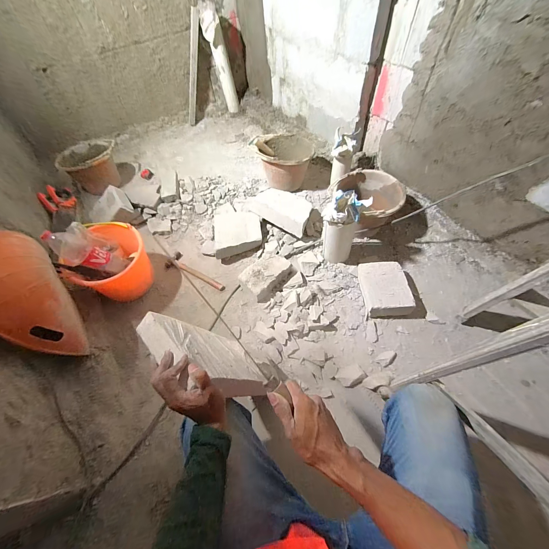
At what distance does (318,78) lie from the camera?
1254 mm

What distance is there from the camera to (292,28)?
4.083 feet

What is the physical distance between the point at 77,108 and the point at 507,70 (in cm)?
203.6

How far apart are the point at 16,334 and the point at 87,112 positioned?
1504 millimetres

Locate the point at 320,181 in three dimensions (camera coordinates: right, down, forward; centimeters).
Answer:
(26.2, -53.4, 143.2)

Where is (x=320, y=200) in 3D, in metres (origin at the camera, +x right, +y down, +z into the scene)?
(0.236, -0.379, 1.285)

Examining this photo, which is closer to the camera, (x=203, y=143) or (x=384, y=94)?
(x=384, y=94)

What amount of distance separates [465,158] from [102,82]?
1939 mm

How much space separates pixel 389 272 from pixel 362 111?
81.6cm

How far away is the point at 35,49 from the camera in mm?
1240

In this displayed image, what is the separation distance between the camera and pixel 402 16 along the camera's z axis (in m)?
0.892

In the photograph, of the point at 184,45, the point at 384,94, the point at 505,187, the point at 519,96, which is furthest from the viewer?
the point at 184,45

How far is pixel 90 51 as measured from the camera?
135.8cm

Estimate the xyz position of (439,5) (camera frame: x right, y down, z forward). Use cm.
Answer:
(52.5, -85.7, 79.5)

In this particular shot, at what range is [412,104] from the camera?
1.010 meters

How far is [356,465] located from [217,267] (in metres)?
0.889

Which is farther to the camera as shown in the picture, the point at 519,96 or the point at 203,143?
the point at 203,143

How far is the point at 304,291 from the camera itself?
96.2 centimetres

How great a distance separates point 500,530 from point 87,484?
104.5 centimetres

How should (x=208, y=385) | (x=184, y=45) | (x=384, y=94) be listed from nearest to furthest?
1. (x=208, y=385)
2. (x=384, y=94)
3. (x=184, y=45)

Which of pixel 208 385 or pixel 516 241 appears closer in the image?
pixel 208 385

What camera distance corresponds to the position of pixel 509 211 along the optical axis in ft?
3.006

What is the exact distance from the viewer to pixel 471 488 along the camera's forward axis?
0.417 meters
